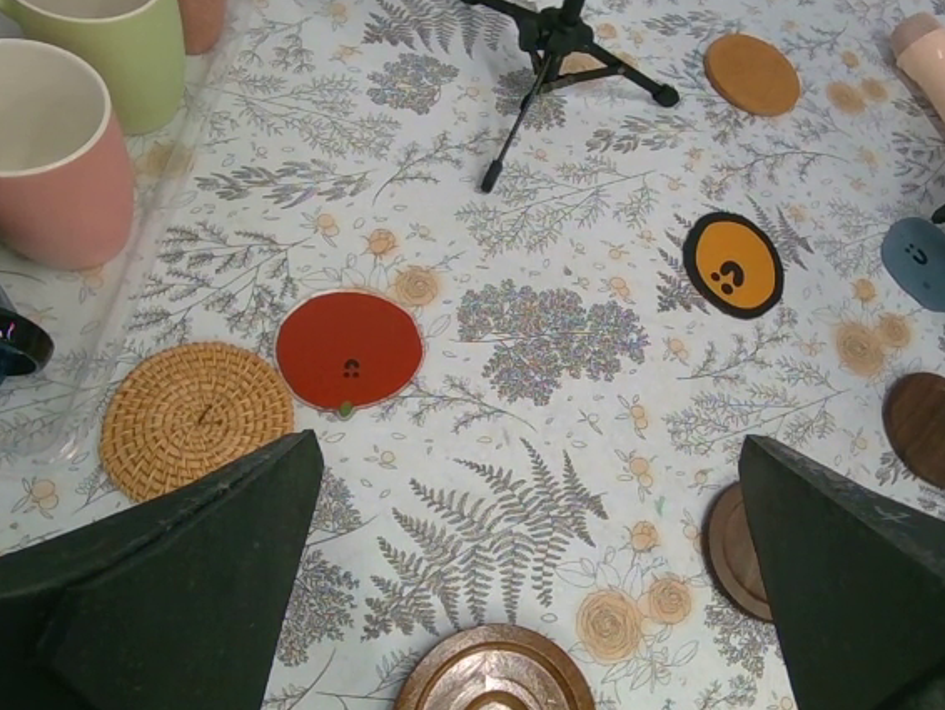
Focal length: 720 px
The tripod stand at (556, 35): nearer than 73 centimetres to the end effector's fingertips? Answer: Yes.
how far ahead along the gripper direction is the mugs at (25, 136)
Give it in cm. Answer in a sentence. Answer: The axial distance from the jaws to the mugs at (25, 136) is 25.6 centimetres.
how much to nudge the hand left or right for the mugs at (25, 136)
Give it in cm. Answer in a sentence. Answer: To be in line with the mugs at (25, 136), the fingertips should slide 27.4 centimetres to the left.
